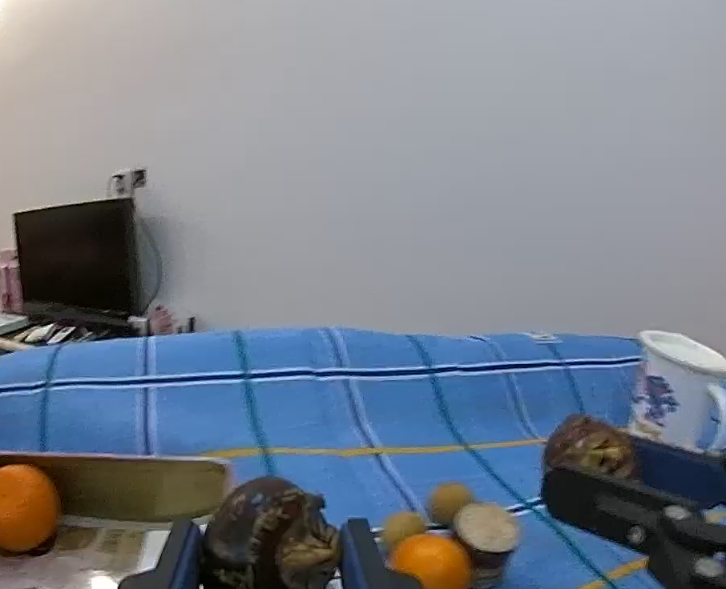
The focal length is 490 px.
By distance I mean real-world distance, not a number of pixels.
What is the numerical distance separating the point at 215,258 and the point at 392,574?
165.3 cm

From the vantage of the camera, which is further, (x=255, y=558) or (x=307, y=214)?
(x=307, y=214)

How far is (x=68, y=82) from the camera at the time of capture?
1772mm

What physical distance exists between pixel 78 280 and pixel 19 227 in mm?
466

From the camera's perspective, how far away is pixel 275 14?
144.7 cm

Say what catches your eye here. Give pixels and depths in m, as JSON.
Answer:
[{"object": "white mug", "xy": [676, 387], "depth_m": 0.360}, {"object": "dark brown mangosteen", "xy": [268, 567], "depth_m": 0.094}, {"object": "cut fruit", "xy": [487, 530], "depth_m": 0.215}, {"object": "blue checked tablecloth", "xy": [324, 407], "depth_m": 0.361}]

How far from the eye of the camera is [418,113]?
4.479 feet

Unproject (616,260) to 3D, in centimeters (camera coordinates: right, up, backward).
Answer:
(70.6, 13.0, -123.8)

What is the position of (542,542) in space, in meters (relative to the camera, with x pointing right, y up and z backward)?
(0.114, -0.138, -0.251)

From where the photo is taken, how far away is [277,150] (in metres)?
1.521

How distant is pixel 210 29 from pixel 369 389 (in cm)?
163.4

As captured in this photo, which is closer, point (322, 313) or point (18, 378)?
point (18, 378)

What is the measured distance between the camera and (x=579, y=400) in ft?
1.442

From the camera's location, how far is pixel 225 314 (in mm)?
1662

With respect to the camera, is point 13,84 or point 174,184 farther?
point 13,84

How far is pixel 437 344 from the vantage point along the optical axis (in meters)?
0.442

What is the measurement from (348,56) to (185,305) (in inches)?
41.24

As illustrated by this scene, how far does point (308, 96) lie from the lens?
4.791 feet
